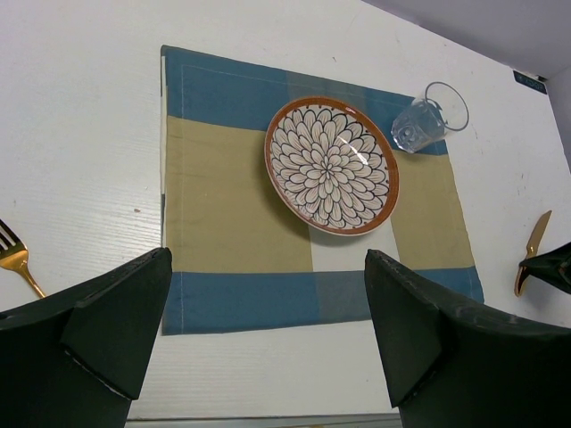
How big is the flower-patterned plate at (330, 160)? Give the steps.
True size ≈ 20.5 cm
Opposite edges: (278, 112), (384, 218)
Size in the image = √((384 - 278)² + (218 - 112)²) = 150 px
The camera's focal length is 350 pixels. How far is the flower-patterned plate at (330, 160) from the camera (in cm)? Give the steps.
Depth = focal length × true size / size in the image = 350 × 20.5 / 150 = 47.8 cm
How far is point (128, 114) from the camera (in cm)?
42.1
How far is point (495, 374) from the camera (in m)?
0.06
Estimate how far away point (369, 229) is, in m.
0.47
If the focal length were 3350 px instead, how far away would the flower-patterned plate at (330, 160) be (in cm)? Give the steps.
Depth = focal length × true size / size in the image = 3350 × 20.5 / 150 = 457.8 cm
